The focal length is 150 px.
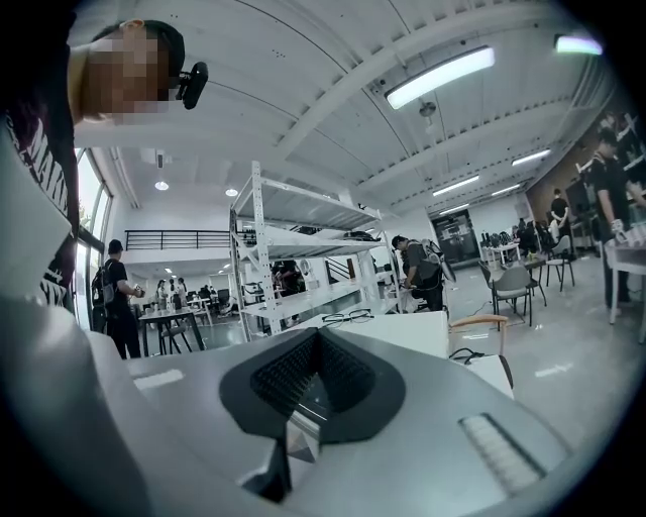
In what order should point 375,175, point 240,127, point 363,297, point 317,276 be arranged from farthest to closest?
point 317,276, point 375,175, point 363,297, point 240,127

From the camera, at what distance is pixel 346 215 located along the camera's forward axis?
189.9cm

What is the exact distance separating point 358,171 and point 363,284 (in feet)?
7.526

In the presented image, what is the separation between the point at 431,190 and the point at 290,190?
4756mm

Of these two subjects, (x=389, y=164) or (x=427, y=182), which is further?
(x=427, y=182)

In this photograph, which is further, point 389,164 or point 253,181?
point 389,164

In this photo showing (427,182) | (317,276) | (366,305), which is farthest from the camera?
(317,276)

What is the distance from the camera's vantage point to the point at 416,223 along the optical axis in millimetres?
4901

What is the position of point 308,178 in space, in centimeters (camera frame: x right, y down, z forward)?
(-22.2, -121.9, 227.7)

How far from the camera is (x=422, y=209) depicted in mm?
4745

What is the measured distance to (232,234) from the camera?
1.227 meters

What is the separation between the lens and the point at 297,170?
2.034 meters

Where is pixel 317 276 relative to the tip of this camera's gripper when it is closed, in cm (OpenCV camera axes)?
(-14.7, 64.4, 468.9)

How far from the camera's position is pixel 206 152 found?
1.314 meters

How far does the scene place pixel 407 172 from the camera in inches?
113.10

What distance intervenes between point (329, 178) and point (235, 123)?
5.478 ft

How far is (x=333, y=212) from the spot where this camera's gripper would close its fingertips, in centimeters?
170.6

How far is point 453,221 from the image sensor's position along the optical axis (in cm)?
454.2

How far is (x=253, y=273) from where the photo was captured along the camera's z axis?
7013 millimetres

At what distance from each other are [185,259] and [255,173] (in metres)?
6.394

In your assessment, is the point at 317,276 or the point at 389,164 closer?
the point at 389,164

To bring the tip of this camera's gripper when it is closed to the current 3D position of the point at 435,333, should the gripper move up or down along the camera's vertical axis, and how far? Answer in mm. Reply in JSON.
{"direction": "down", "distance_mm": 92}

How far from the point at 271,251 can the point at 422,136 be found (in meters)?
2.864

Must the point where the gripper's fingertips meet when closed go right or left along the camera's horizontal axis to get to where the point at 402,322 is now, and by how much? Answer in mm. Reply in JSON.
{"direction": "right", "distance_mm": 196}

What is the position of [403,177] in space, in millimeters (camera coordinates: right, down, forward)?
(1880, -1792, 3066)

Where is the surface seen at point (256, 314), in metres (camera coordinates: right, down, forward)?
(-0.414, 0.382, 0.883)

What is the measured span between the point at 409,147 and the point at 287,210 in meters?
2.442
